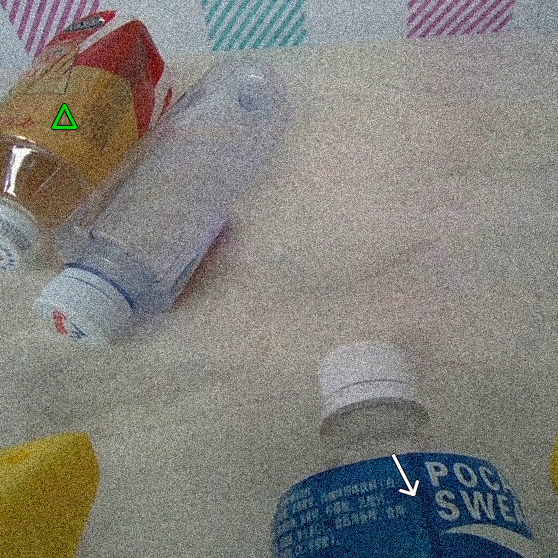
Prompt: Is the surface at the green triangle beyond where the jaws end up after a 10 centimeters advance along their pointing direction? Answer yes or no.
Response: yes

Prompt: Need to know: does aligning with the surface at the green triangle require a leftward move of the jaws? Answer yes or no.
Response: yes

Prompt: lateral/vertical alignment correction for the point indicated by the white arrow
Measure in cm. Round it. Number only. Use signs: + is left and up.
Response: -2, -1

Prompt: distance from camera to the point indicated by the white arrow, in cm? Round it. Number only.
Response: 10

